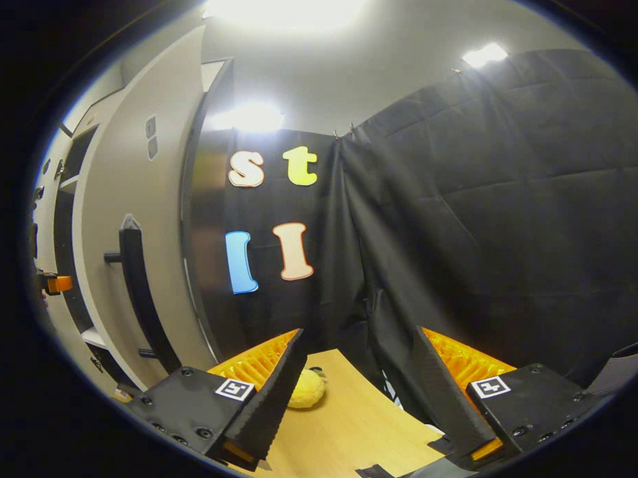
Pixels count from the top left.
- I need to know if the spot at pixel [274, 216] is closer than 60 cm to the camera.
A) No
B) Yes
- A
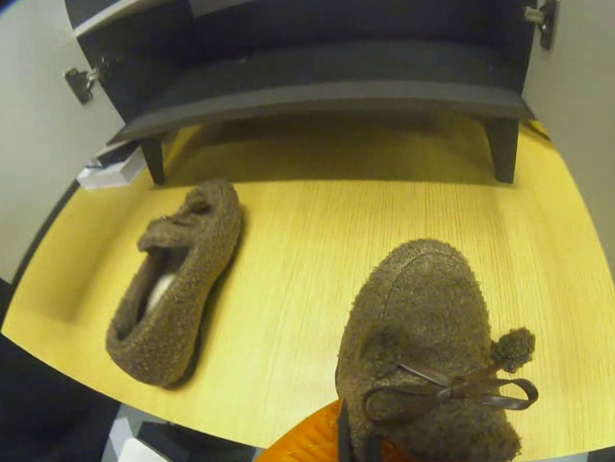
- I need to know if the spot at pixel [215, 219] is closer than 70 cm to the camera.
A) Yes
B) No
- A
